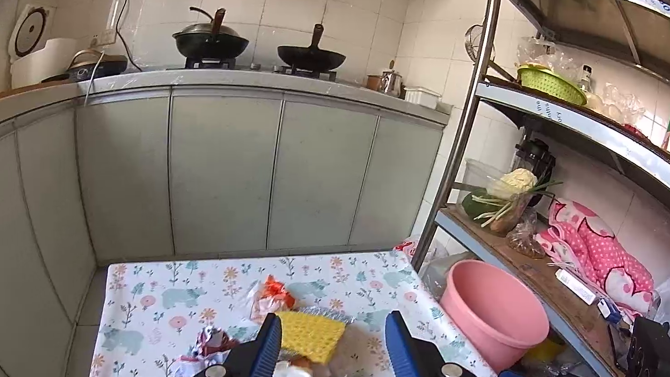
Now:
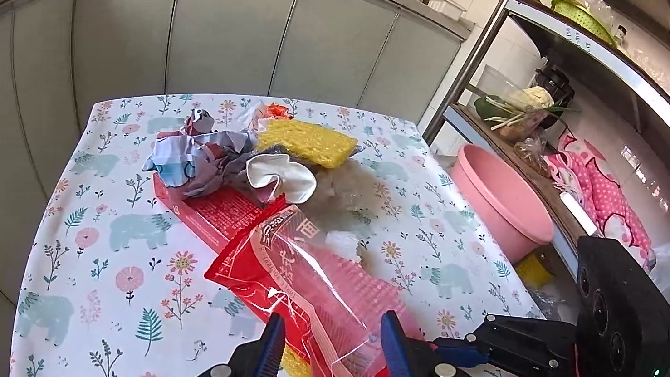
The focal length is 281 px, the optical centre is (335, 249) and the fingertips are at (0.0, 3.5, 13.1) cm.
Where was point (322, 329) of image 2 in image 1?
out of view
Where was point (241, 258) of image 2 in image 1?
out of view
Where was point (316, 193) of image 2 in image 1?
out of view
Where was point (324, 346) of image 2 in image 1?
out of view
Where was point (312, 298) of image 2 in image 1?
out of view
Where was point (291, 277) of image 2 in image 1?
out of view
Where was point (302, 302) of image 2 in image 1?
out of view
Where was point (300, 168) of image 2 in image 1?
[298, 369]
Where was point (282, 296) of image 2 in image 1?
out of view
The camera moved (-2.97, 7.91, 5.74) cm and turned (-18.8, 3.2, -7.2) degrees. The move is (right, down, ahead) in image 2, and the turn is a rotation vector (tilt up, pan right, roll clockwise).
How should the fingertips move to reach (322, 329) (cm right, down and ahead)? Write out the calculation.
Match in image 1: out of view, so can't triangulate
Estimated depth ≈ 14.2 cm
Right of the camera ≈ -0.7 cm
Down from the camera ≈ 4.2 cm
From the fingertips = (right, down, depth) − fingertips = (-0.7, 4.2, 14.2) − (0.0, 3.5, 13.1) = (-0.7, 0.7, 1.1) cm
If I closed now, would that point be between the fingertips? maybe
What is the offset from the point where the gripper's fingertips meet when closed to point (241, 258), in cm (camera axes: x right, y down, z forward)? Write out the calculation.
Match in image 1: out of view, so can't triangulate
Estimated depth ≈ 15.3 cm
Right of the camera ≈ -5.3 cm
Down from the camera ≈ 0.5 cm
From the fingertips = (right, down, depth) − fingertips = (-5.3, 0.5, 15.3) − (0.0, 3.5, 13.1) = (-5.3, -3.0, 2.2) cm
If I closed now, would that point be between the fingertips? no
